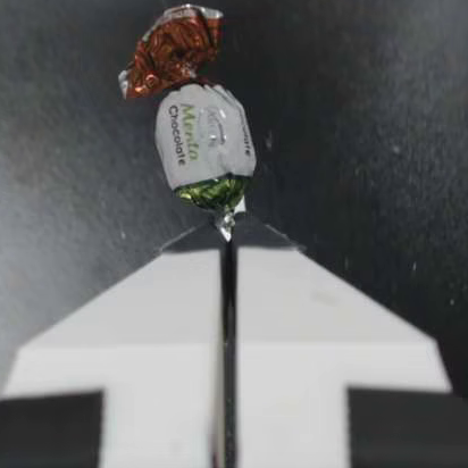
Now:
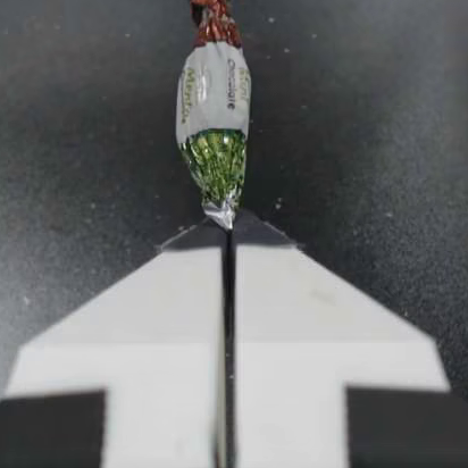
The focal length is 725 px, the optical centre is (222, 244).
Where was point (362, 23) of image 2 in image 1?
out of view
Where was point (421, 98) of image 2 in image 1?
[433, 2]
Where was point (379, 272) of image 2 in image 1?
[385, 217]
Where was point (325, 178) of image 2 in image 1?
[321, 107]
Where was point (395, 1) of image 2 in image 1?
out of view
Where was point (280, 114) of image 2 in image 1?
[266, 27]
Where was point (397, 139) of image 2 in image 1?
[404, 55]
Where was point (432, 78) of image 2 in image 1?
out of view
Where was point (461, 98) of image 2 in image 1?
out of view
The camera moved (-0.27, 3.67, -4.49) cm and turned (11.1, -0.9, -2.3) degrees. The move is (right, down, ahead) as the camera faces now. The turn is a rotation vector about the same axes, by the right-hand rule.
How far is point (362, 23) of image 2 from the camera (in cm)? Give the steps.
Match in image 1: out of view, so can't triangulate
Depth by eye ≈ 39.9 cm
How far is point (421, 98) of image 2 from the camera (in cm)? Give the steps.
Match in image 1: (433, 2)
Lens distortion: small
Corrected for the turn = (433, 2) rotated by (-11.1, 0.9, 2.3) degrees = (443, 158)
Disparity in y = 158 − 98 = 60 px
Pixels from centre = 158 − 244 = -86 px
Depth = (focal length × move down − pixels from centre × move ahead) ÷ disparity = (725 × 3.67 − (-86) × (-4.49)) ÷ 60 = (2660.75 − 386.14) ÷ 60 = 2274.61 ÷ 60 = 37.9 cm
